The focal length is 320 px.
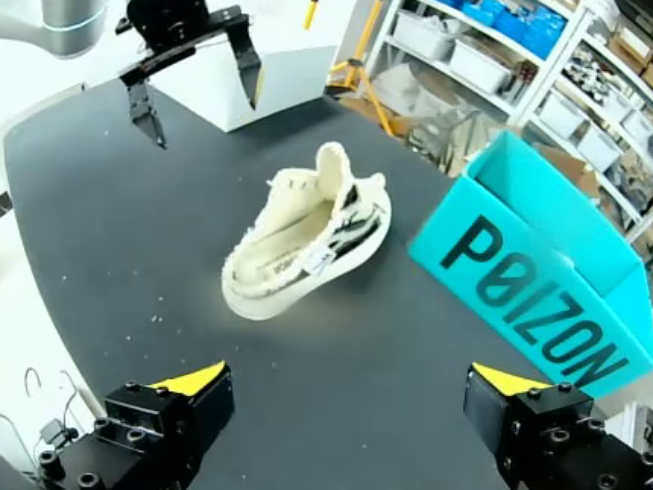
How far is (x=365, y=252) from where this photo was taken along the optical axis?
1.311 ft

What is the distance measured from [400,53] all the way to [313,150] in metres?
2.26

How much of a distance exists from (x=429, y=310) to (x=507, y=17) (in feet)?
7.04

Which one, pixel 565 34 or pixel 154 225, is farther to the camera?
pixel 565 34

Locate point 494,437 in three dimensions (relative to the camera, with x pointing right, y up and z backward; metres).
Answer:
(0.054, -0.064, -0.081)

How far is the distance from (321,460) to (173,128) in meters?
0.55

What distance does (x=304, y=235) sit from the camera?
0.38 metres

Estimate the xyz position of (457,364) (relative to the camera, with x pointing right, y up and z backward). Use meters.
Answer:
(0.161, -0.149, -0.354)

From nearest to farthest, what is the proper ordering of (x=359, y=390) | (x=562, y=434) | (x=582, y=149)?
(x=562, y=434) < (x=359, y=390) < (x=582, y=149)

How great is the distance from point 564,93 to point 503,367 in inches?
81.67

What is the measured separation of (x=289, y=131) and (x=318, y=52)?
0.607ft

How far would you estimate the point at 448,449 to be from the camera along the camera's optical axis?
28.3 cm

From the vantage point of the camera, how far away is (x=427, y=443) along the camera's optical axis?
284mm

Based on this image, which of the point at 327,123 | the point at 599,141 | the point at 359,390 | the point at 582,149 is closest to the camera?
the point at 359,390

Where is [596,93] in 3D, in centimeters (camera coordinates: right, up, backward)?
(165.7, 99.5, -130.7)

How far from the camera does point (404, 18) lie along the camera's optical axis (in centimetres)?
182.3

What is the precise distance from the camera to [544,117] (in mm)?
1621

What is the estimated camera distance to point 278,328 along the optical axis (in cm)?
33.4

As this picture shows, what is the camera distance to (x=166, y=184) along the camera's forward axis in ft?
1.38

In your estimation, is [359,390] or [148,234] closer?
[359,390]

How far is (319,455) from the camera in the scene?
25.8 cm

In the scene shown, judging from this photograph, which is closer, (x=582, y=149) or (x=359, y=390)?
(x=359, y=390)

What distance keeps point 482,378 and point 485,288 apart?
325 millimetres
